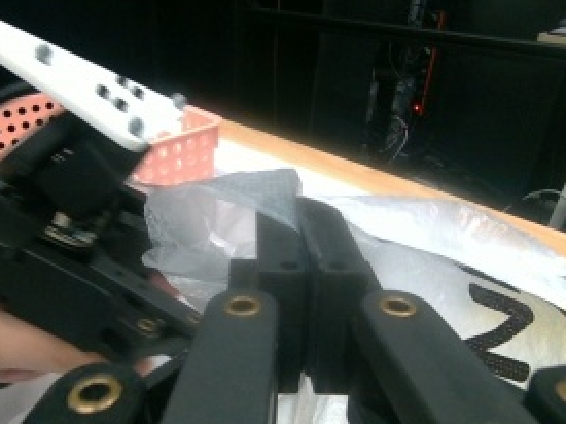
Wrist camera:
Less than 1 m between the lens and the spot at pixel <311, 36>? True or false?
false

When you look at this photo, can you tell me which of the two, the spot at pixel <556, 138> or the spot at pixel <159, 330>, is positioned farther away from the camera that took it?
the spot at pixel <556, 138>

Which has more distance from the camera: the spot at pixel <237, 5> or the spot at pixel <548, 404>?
the spot at pixel <237, 5>

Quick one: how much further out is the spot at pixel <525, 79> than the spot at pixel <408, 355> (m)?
1.54 m

